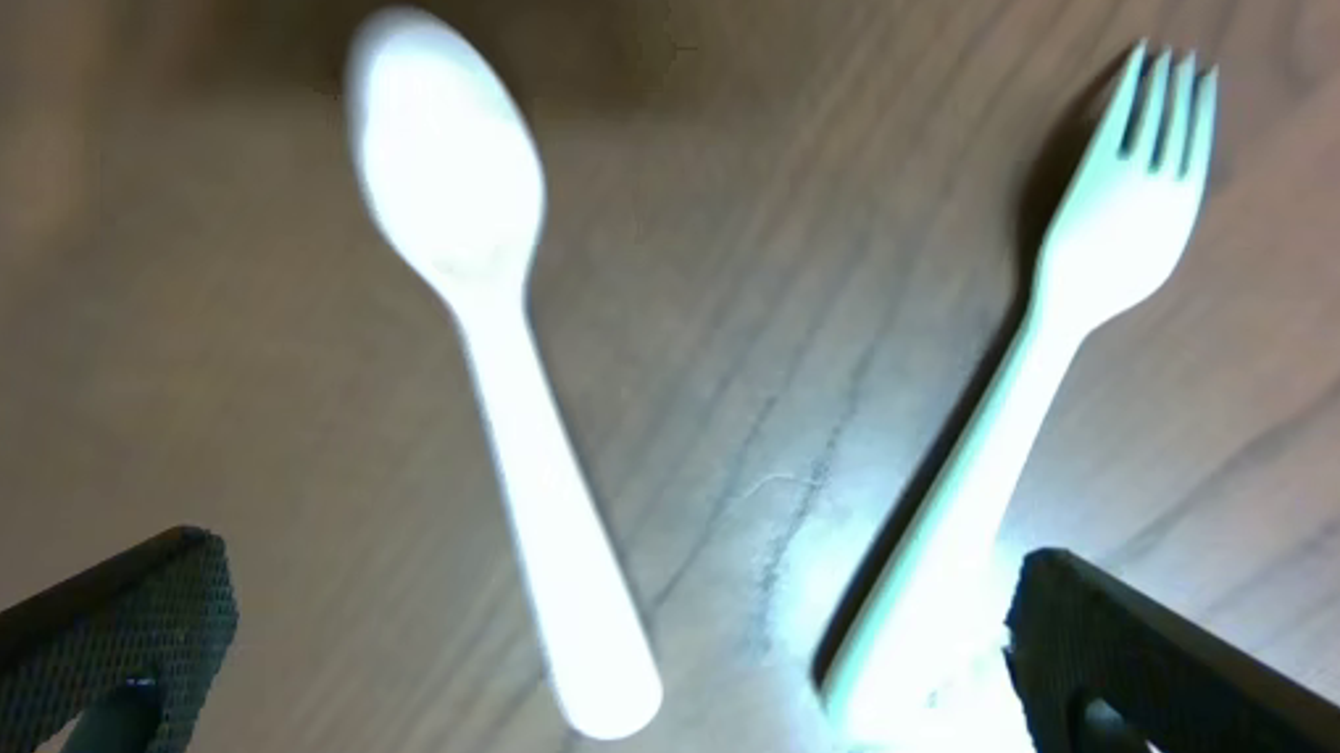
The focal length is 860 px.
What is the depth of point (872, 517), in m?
0.188
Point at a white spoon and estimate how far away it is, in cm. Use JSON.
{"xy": [443, 148], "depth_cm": 17.0}
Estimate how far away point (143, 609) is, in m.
0.086
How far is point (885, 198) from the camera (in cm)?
17.4
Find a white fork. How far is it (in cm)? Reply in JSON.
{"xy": [1122, 222], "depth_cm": 16.4}
